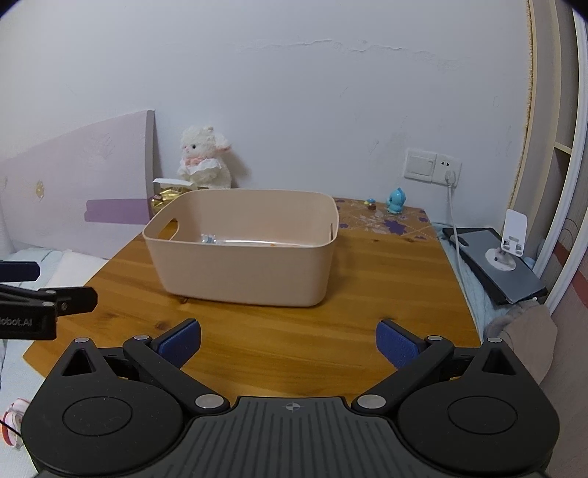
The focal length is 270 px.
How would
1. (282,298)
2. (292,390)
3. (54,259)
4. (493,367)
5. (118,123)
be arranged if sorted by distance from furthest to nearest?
(54,259)
(118,123)
(282,298)
(292,390)
(493,367)

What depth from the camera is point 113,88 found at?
26.69 inches

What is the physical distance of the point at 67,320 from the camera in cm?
36.9

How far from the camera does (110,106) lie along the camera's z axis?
0.72 meters

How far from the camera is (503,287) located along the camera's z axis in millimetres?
506

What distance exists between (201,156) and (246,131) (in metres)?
0.15

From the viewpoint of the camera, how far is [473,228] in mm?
716

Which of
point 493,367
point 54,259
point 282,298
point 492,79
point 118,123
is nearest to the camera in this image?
point 493,367

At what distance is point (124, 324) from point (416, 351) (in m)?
0.43

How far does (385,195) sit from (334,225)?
0.44m

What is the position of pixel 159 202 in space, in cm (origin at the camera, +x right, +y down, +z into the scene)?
(-34.2, -14.7, 65.2)

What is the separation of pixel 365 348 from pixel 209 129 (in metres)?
0.66

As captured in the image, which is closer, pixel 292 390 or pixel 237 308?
pixel 292 390

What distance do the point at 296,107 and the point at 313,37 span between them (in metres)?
0.21

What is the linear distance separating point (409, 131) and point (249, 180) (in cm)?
49.3

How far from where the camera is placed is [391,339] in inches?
4.53

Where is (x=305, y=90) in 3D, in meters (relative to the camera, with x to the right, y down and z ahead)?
(0.041, -0.447, 0.635)

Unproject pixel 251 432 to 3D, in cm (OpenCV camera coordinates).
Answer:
(-0.8, 3.6, 4.8)

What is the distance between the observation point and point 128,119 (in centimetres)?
70.4

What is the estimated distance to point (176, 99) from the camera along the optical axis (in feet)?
2.28

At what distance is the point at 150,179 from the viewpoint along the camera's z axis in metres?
0.79

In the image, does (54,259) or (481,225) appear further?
(54,259)

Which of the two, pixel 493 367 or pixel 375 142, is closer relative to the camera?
pixel 493 367
